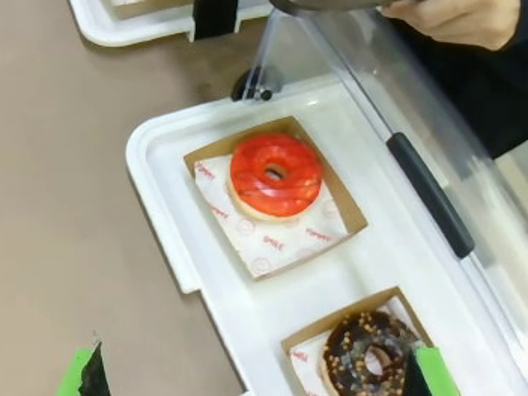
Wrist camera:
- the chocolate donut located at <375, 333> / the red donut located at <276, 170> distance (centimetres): 18
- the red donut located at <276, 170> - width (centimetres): 9
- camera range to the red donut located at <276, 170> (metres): 0.52
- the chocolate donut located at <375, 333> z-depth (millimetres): 456
